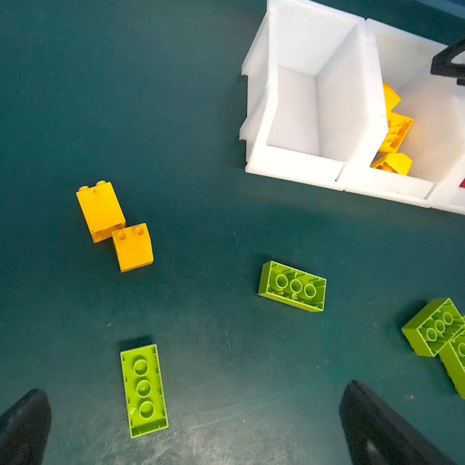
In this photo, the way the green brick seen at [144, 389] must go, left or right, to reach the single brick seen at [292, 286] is right.
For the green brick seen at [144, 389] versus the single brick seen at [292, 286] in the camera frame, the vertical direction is down.
